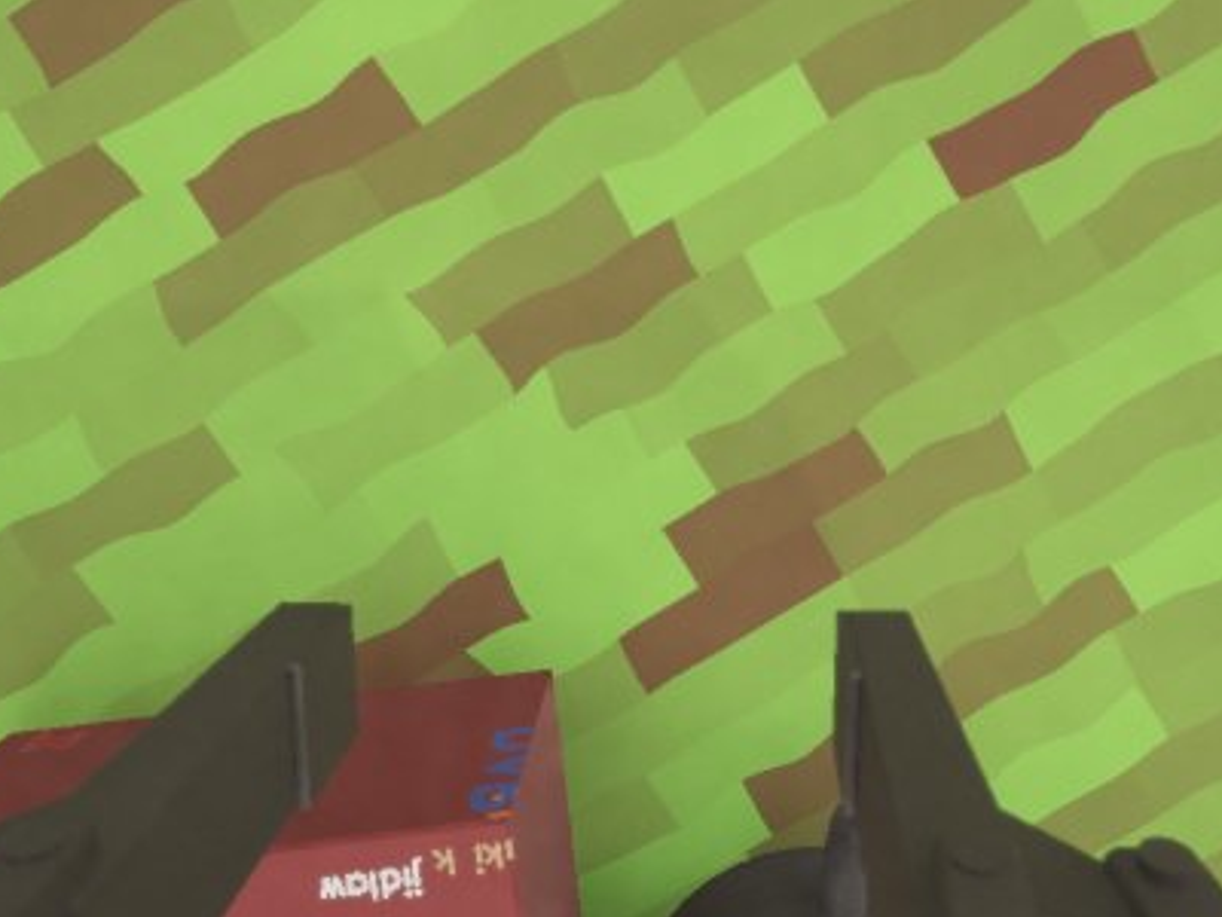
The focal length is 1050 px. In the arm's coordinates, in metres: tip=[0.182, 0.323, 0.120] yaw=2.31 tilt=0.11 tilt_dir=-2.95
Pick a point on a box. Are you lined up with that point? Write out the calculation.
Box: pixel (368, 894)
Going straight down, the gripper lands at: (631, 479)
Gap right in the image ≈ -0.042 m
Gap up in the image ≈ -0.058 m
Image right, in the arm's axes = (cos(yaw), sin(yaw)) = (cos(2.31), sin(2.31)) = (-0.674, 0.739)
Image up, in the arm's axes = (-sin(yaw), cos(yaw)) = (-0.739, -0.674)
Move = gap right × image right + gap up × image up = -0.042 × (-0.674, 0.739) + (-0.058) × (-0.739, -0.674) = (0.071, 0.008) m
New position = tip + move = (0.182, 0.323) + (0.071, 0.008) = (0.253, 0.331) m
Distance to move = √(0.071² + 0.008²) = 0.071 m
Lined up (within 0.02 m)? 0.071 ≥ 0.02, so no
